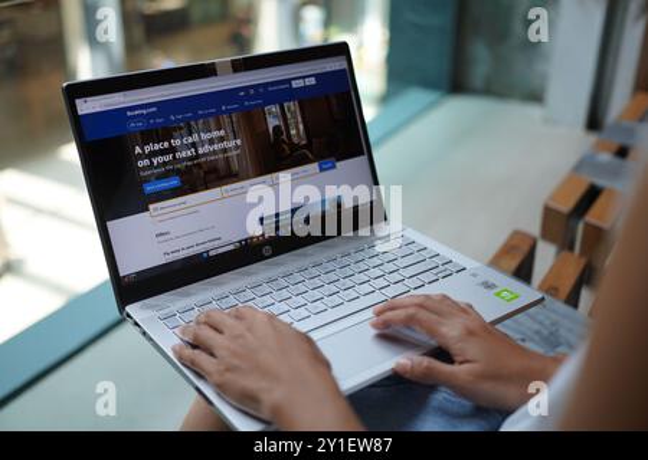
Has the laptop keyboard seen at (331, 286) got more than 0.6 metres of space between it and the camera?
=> Yep.
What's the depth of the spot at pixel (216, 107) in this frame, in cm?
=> 82.5 centimetres.
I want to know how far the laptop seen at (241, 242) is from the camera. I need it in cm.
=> 84.6 centimetres.
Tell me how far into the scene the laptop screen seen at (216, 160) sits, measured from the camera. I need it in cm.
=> 82.6 centimetres.
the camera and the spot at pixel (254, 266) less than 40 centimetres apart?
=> Nope.
